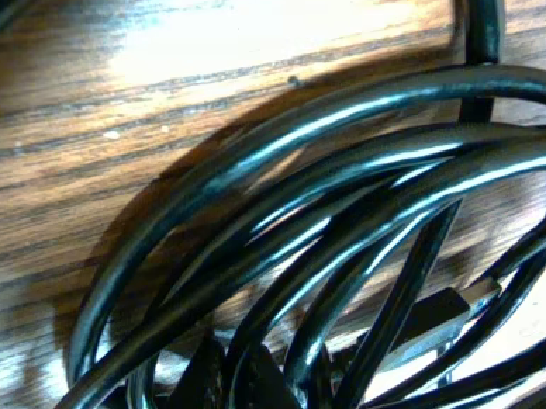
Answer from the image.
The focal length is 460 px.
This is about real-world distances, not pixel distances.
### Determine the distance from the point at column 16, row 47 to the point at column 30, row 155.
1.2 cm

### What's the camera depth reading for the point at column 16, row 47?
4.1 cm

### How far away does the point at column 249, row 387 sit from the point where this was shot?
7.3 cm

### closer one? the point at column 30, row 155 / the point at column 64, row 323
the point at column 30, row 155

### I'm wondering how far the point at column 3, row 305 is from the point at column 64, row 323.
1.1 cm

